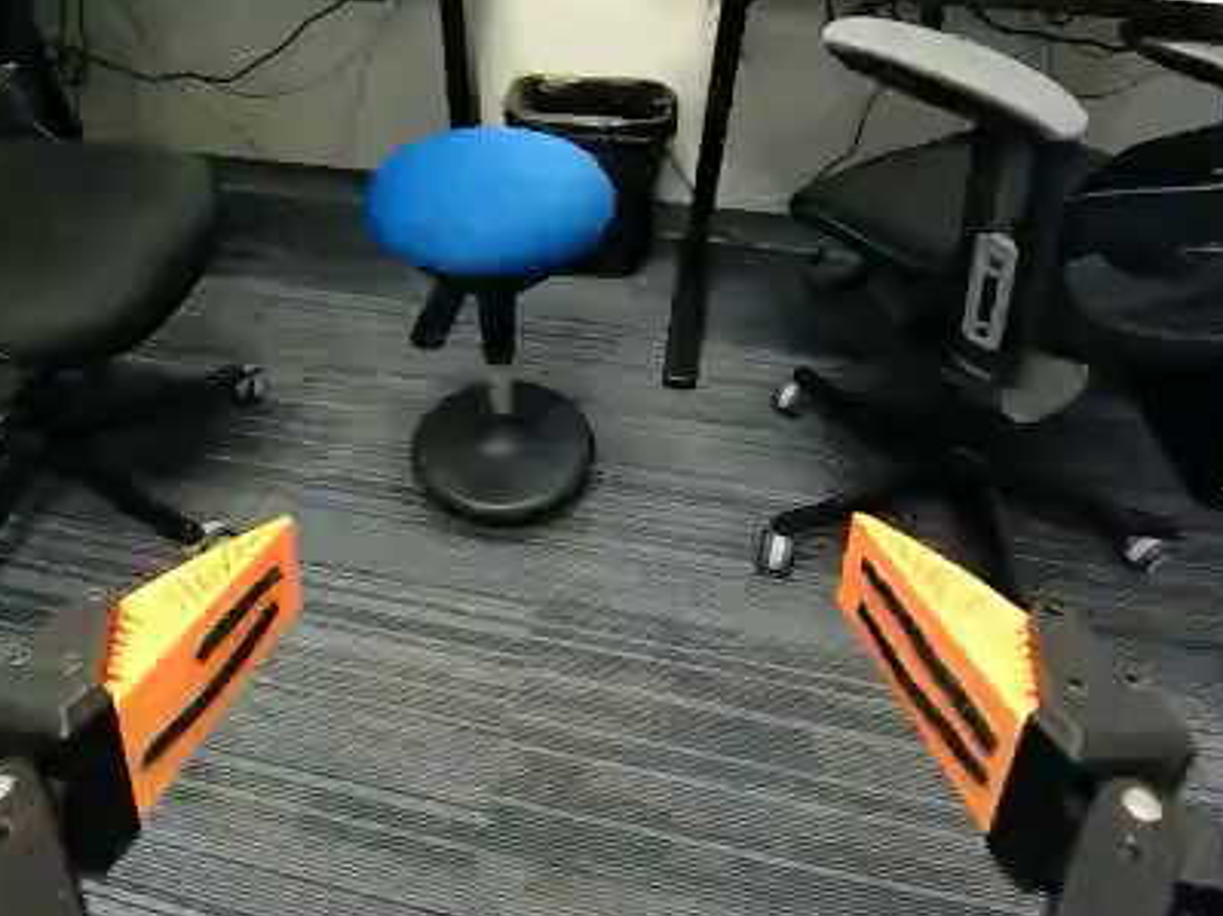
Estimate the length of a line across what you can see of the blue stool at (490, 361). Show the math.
True size ≈ 59.9 cm
Endpoints: (490, 130), (490, 522)
Apparent size = 522 − 130 = 392 px
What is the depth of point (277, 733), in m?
0.970
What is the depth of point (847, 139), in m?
1.683
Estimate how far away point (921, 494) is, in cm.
128.6
